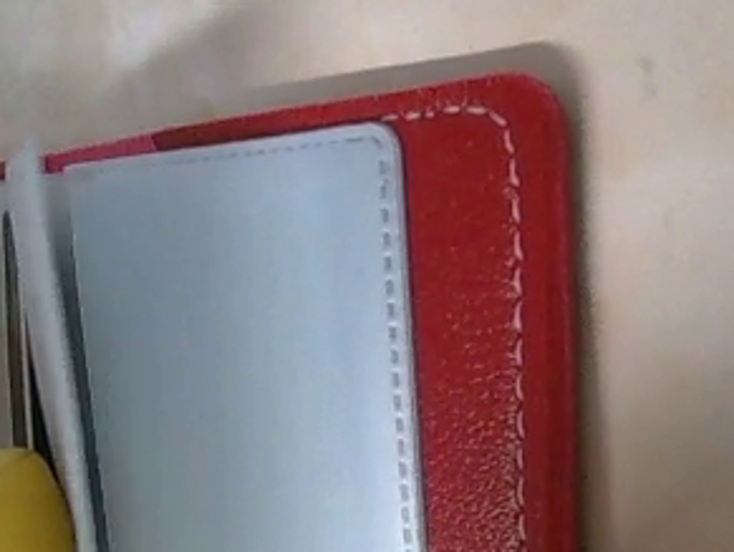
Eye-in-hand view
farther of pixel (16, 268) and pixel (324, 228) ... pixel (16, 268)
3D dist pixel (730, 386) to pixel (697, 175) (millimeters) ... 16
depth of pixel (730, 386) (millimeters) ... 70
